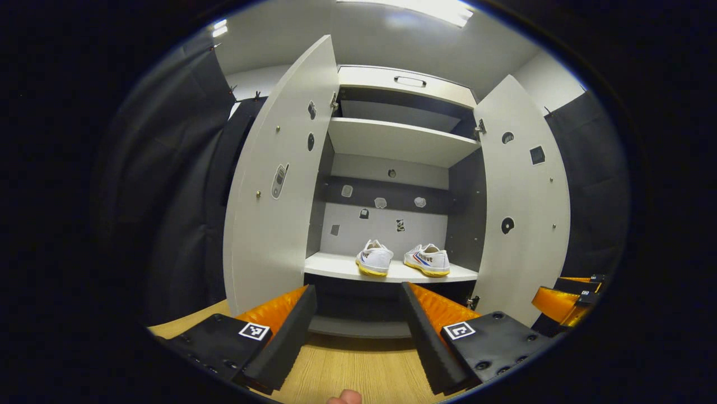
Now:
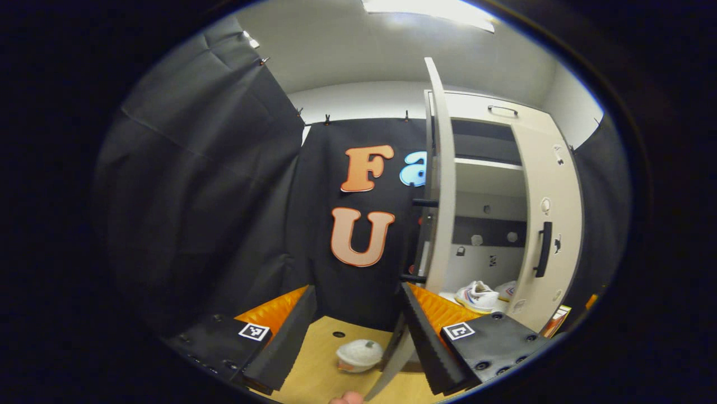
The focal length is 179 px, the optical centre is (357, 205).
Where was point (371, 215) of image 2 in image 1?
hidden
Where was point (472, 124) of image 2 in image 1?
[377, 96]
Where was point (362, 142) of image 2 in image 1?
hidden
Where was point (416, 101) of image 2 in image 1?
hidden
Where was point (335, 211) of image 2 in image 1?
hidden
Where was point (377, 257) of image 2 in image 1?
hidden
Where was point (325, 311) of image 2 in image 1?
hidden
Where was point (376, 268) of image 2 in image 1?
hidden
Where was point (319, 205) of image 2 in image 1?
hidden
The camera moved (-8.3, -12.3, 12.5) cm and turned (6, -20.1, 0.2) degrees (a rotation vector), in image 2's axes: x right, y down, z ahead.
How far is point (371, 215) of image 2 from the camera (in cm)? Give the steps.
Same point in image 1: hidden, so can't triangulate
Depth by eye ≈ 89.4 cm
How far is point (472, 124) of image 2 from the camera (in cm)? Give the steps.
Same point in image 1: (377, 96)
Lens distortion: too large to triangulate
Depth by eye ≈ 40.5 cm
